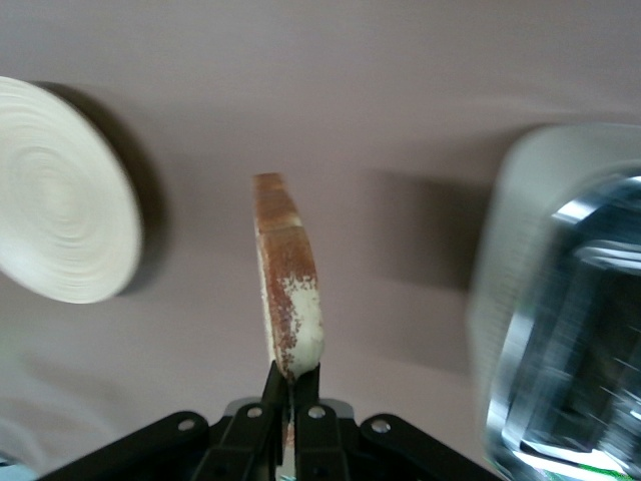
What is the distance between the toaster located at (560, 300) and the bread located at (288, 279), measured point to point?
=> Measured in 3D, the distance from the toaster located at (560, 300) to the bread located at (288, 279) is 17.0 cm.
What is the distance between point (109, 301) and point (357, 438), measured point to point?
=> Measured in 3D, the distance from point (109, 301) to point (357, 438) is 58.3 cm.
What is the distance between point (151, 338) and point (310, 275), measured point to point?
=> Measured in 3D, the distance from point (151, 338) to point (310, 275) is 53.7 cm.
What is the distance between point (40, 158) and point (110, 395), measured point to point?
=> Measured in 3D, the distance from point (40, 158) to point (110, 395) is 42.7 cm.
